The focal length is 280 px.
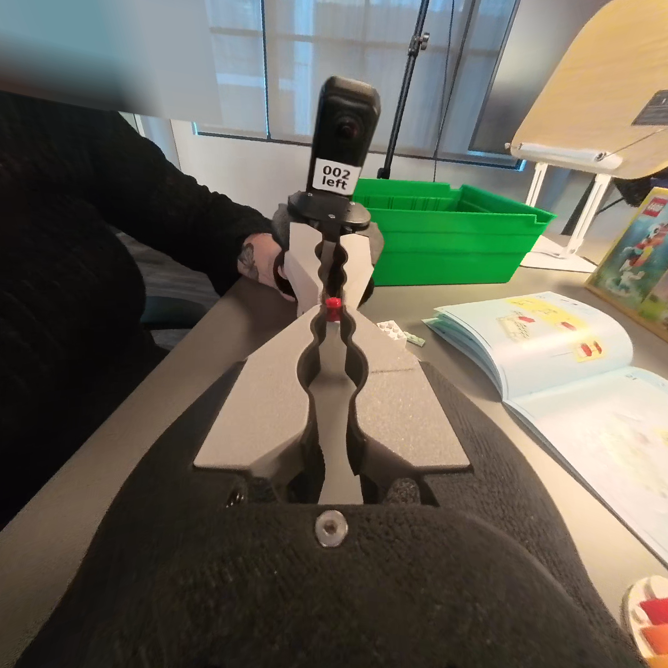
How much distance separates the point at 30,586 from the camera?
12.3 centimetres

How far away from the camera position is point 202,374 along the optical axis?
231mm

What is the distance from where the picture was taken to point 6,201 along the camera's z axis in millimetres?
192

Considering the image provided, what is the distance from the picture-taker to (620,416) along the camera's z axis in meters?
0.228

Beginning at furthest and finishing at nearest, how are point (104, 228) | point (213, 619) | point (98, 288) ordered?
point (104, 228), point (98, 288), point (213, 619)

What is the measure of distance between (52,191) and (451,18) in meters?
3.001

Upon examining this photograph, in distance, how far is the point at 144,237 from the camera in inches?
14.19

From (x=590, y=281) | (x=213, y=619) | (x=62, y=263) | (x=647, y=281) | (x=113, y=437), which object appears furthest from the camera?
(x=590, y=281)

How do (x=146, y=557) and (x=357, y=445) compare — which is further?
(x=357, y=445)

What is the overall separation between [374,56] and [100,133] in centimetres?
281.6

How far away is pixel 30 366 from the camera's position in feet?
0.584

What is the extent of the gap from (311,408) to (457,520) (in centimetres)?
4.2

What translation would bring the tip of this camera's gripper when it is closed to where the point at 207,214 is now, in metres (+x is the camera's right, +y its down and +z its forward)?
(-0.166, -0.144, 0.215)

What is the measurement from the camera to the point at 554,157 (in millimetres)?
482

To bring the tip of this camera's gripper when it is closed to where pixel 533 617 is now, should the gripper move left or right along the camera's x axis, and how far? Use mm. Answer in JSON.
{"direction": "right", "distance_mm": 29}

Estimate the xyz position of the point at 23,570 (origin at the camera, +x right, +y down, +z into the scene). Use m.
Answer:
(-0.141, 0.107, 0.127)

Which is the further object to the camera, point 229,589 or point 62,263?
point 62,263

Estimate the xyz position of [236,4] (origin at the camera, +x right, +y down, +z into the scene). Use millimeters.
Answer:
(-753, -2534, 2154)

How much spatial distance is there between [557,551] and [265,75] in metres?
3.267

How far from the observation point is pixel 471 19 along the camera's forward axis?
2.012m

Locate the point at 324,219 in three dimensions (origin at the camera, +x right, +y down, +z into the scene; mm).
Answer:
(-7, -93, 227)

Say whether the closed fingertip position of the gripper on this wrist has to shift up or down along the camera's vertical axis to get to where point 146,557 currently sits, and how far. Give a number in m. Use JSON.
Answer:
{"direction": "down", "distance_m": 0.051}

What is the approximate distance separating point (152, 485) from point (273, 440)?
1.04 inches

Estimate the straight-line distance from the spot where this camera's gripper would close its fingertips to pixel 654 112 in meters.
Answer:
0.551

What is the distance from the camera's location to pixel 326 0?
81.57 inches

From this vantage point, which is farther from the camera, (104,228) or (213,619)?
(104,228)

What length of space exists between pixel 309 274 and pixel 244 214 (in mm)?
253
